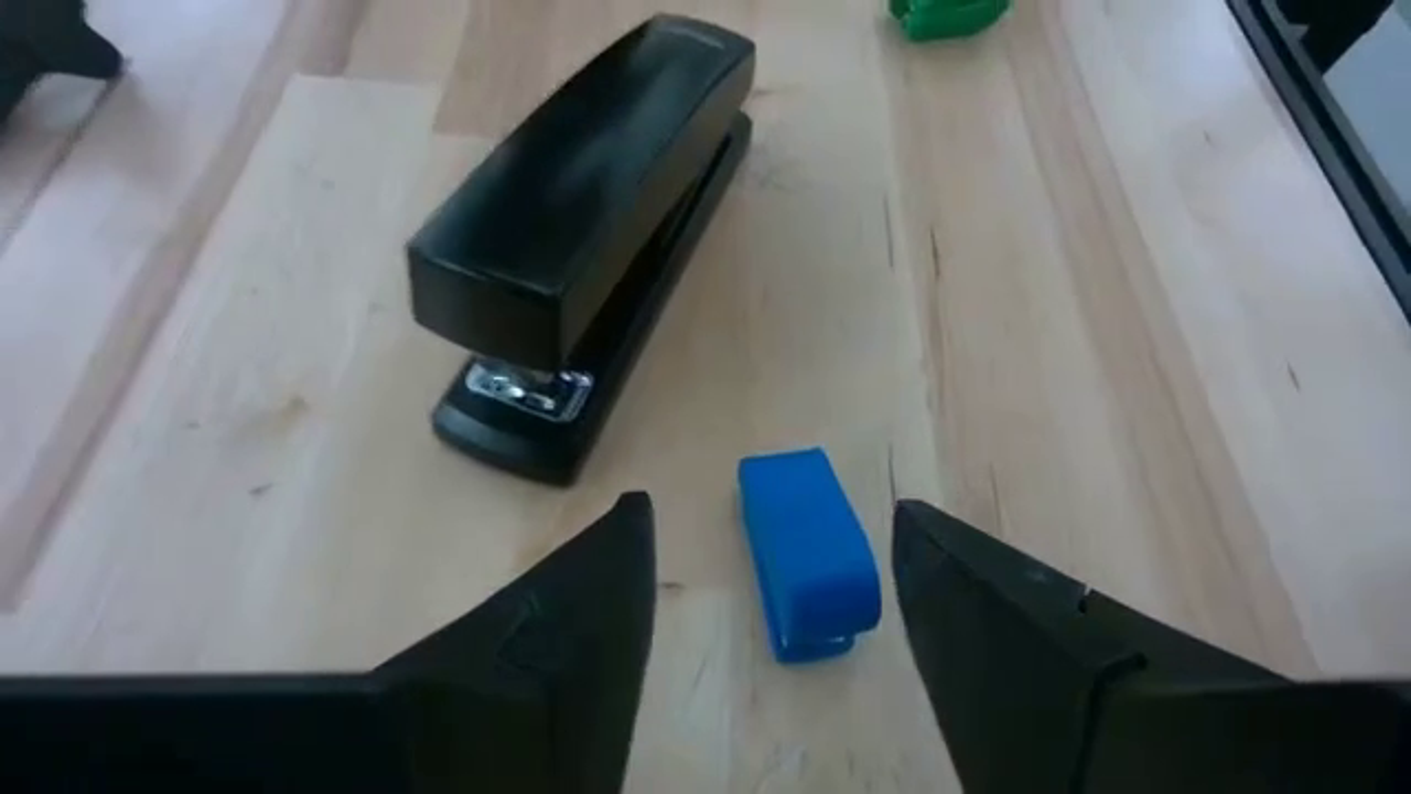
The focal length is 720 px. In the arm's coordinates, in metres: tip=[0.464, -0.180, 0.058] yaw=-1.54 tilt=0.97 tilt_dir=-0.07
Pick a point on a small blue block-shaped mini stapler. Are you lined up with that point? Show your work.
Small blue block-shaped mini stapler: pixel (805, 550)
Where the gripper would land if lowered straight down: (737, 609)
Gap right in the image ≈ 0.009 m
Gap up in the image ≈ 0.004 m
Image right, in the arm's axes = (cos(yaw), sin(yaw)) = (cos(-1.54), sin(-1.54)) = (0.031, -1.000)
Image up, in the arm's axes = (-sin(yaw), cos(yaw)) = (1.000, 0.031)
Move = gap right × image right + gap up × image up = 0.009 × (0.031, -1.000) + 0.004 × (1.000, 0.031) = (0.004, -0.009) m
Target = tip + move = (0.464, -0.180) + (0.004, -0.009) = (0.468, -0.189) m
Distance to move = √(0.004² + (-0.009)²) = 0.010 m
Lined up (within 0.02 m)? 0.010 < 0.02, so yes
